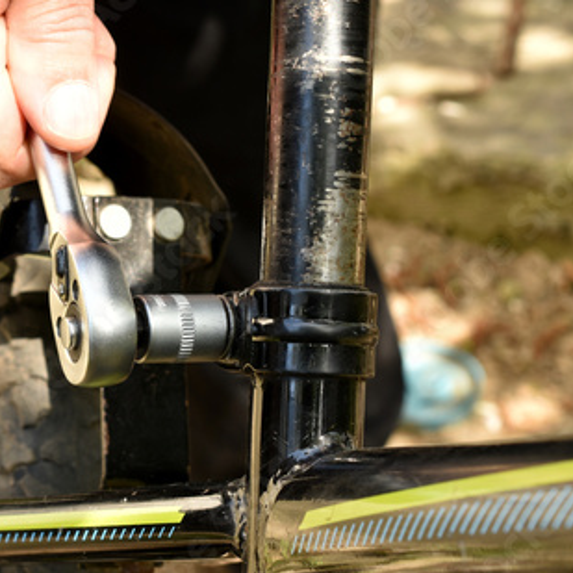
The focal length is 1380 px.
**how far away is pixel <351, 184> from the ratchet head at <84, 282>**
~10.0 cm

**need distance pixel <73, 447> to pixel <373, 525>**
~18.1 cm

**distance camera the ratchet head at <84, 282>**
~43.8 cm

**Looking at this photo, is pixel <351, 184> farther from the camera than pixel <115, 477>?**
no

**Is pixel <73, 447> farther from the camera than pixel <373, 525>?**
yes

